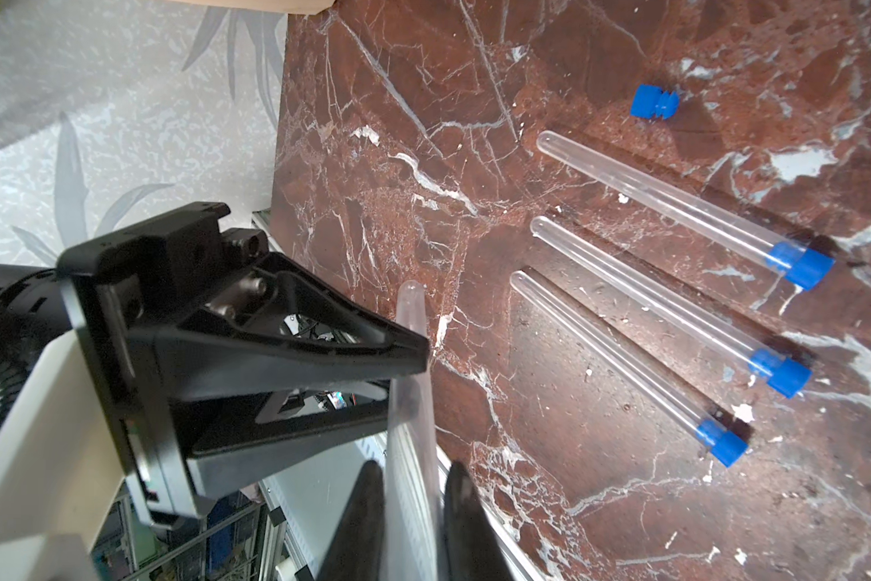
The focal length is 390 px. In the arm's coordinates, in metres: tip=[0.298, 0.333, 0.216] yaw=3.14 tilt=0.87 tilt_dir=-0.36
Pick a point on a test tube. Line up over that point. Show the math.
Test tube: at (764, 247)
Going straight down, the gripper lands at: (415, 475)
Offset right in the picture: about 0.039 m
Offset up in the picture: about 0.037 m
Picture right, in the arm's axes = (cos(yaw), sin(yaw)) = (cos(3.14), sin(3.14)) = (-1.000, 0.002)
Picture up, in the arm's axes = (-sin(yaw), cos(yaw)) = (-0.002, -1.000)
Move = offset right * picture right + offset up * picture up = 0.039 * (-1.000, 0.002) + 0.037 * (-0.002, -1.000) = (-0.039, -0.037) m
New position = tip + move = (0.298, 0.333) + (-0.039, -0.037) = (0.259, 0.296) m
Length of the move = sqrt((-0.039)^2 + (-0.037)^2) = 0.054 m
Lined up before the move (within 0.02 m)? 0.054 >= 0.02, so no
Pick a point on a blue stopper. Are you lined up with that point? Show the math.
Blue stopper: at (654, 102)
Going straight down, the gripper lands at: (415, 475)
Offset right in the picture: about -0.015 m, ignoring height (the point only appears right of the landing spot because of the viewpoint)
Offset up in the picture: about 0.106 m
Picture right, in the arm's axes = (cos(yaw), sin(yaw)) = (cos(3.14), sin(3.14)) = (-1.000, 0.002)
Picture up, in the arm's axes = (-sin(yaw), cos(yaw)) = (-0.002, -1.000)
Move = offset right * picture right + offset up * picture up = -0.015 * (-1.000, 0.002) + 0.106 * (-0.002, -1.000) = (0.015, -0.106) m
New position = tip + move = (0.298, 0.333) + (0.015, -0.106) = (0.313, 0.227) m
Length of the move = sqrt(0.015^2 + (-0.106)^2) = 0.107 m
Lined up (within 0.02 m)? 0.107 >= 0.02, so no
